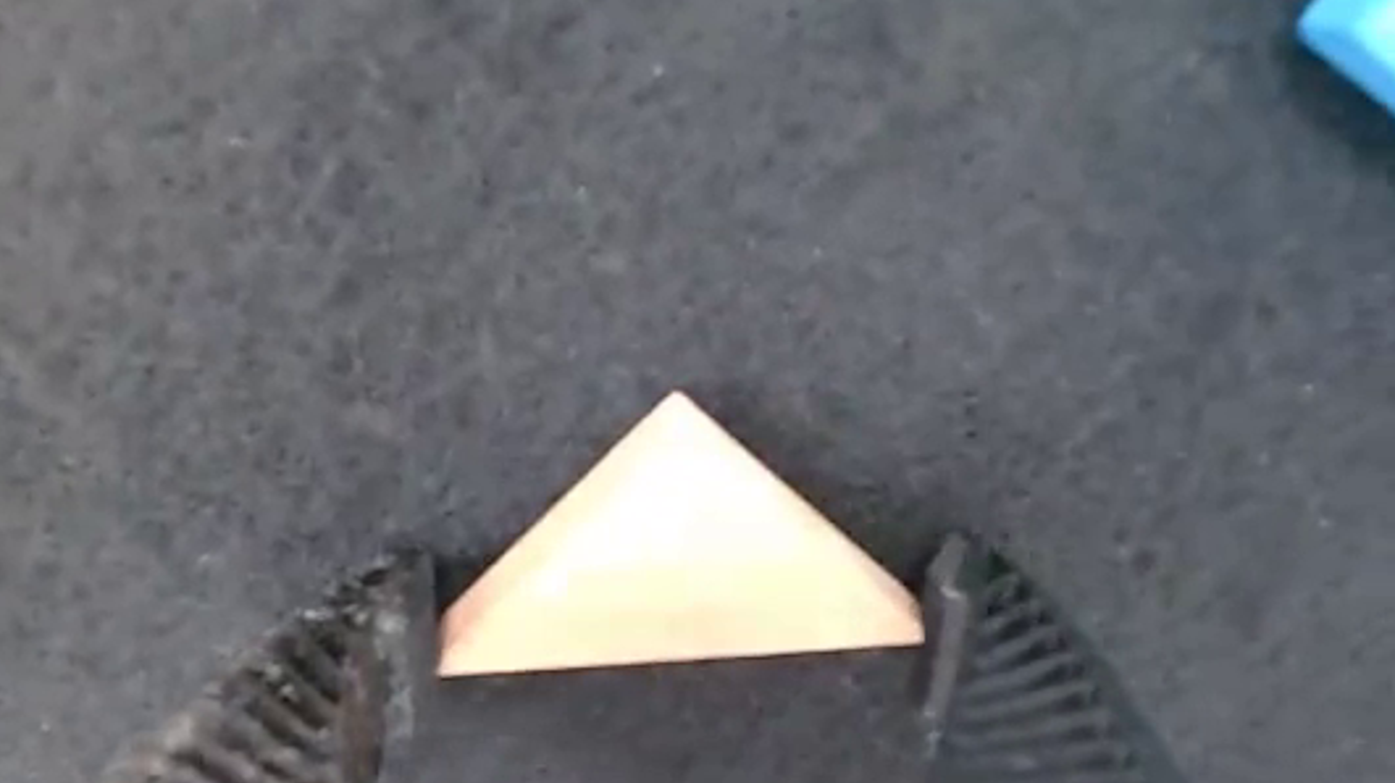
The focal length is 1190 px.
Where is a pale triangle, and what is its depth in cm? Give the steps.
Pixel: (668, 545)
Endpoints: (663, 401), (681, 660)
Apparent span = sqrt((681 - 663)**2 + (660 - 401)**2) = 260 px
Actual span ~ 2.4 cm
Distance from the camera = focal length * actual span / apparent span = 1190 * 2.4 / 260 = 11.0 cm
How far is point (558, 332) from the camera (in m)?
0.106
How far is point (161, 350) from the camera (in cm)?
10.5
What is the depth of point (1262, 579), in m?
0.121
